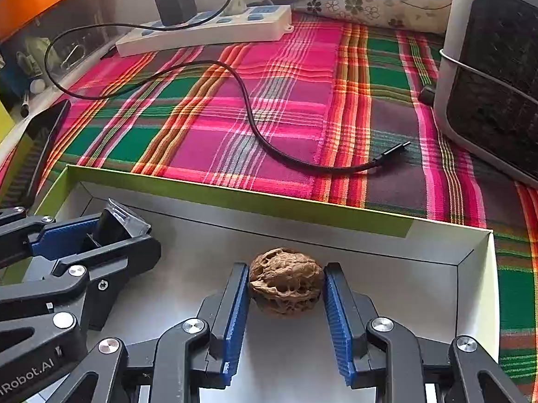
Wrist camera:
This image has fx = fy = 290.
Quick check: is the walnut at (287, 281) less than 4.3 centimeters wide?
Yes.
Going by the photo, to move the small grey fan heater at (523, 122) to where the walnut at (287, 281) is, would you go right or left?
Left.
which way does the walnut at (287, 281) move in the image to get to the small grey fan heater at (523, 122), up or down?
Up.
